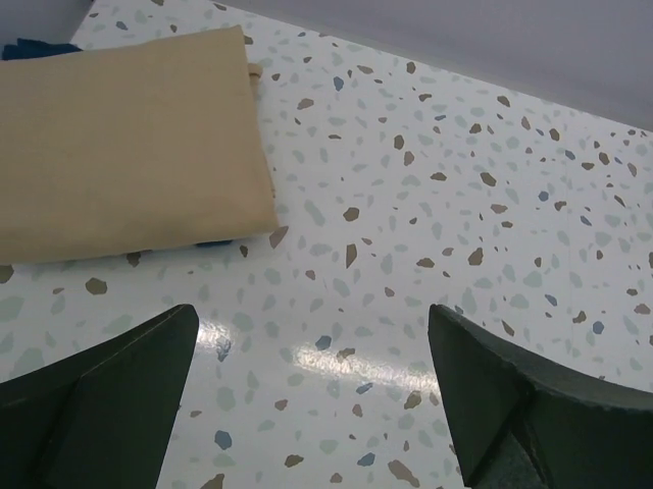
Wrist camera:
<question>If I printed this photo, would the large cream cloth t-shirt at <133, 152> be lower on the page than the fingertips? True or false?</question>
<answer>False.</answer>
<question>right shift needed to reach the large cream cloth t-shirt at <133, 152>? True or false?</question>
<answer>False.</answer>
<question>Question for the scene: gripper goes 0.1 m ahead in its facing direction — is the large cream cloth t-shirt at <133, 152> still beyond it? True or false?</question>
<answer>True.</answer>
